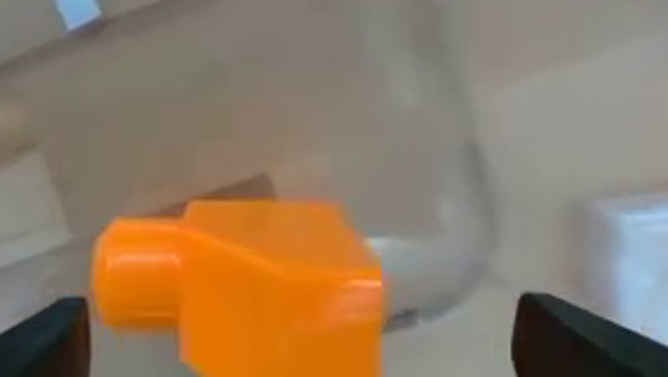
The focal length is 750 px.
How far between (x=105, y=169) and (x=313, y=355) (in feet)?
0.30

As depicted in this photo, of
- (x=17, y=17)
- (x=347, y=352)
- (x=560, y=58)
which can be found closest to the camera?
(x=347, y=352)

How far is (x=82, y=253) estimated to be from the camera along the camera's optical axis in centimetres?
18.9

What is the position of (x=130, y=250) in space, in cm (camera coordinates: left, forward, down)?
(4.0, 14.2, 1.2)

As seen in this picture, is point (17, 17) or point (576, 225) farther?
point (576, 225)

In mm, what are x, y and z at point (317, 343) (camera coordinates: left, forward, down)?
(3, 123, 25)

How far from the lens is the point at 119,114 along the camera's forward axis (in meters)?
0.18

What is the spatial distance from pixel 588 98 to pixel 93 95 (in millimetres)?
127

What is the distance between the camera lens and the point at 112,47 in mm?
182

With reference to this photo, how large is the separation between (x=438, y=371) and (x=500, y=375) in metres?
0.02

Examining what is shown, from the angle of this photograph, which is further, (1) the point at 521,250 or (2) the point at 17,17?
(1) the point at 521,250

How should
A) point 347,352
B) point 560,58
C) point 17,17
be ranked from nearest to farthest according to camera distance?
point 347,352 → point 17,17 → point 560,58

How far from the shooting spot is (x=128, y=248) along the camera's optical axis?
0.469 feet

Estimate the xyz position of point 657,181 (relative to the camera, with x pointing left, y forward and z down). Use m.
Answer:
(-0.084, 0.209, -0.002)

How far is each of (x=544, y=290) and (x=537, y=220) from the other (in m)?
0.02

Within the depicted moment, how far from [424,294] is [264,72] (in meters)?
0.07

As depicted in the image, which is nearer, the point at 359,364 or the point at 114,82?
the point at 359,364

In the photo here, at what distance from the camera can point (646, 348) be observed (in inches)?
3.59

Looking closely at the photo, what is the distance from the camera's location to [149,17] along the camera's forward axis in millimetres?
183

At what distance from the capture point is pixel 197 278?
5.25 inches

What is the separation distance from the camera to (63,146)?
0.605ft

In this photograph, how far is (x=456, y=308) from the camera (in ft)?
0.68

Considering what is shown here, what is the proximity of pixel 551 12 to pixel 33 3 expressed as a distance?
13.0 cm
